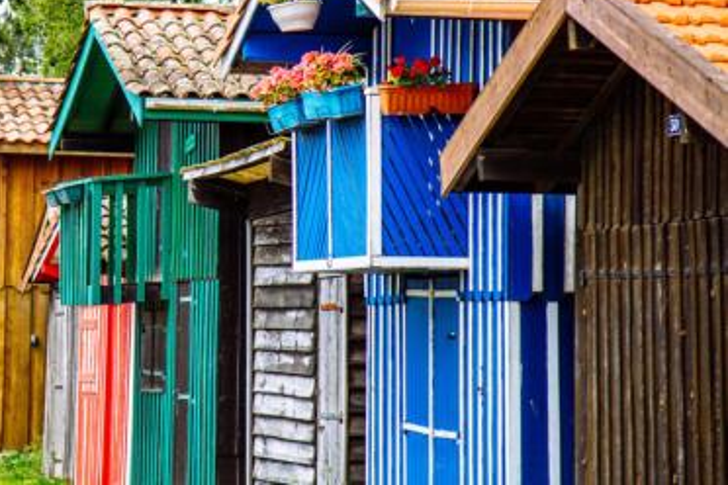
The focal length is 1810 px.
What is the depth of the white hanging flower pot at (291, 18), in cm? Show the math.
Opposite edges: (267, 9), (321, 7)
Real size ≈ 37.8 cm
Size in pixels = √((321 - 267)² + (9 - 7)²) = 54 px
Depth = focal length · real size / size in pixels = 1810 · 37.8 / 54 = 1267.0 cm
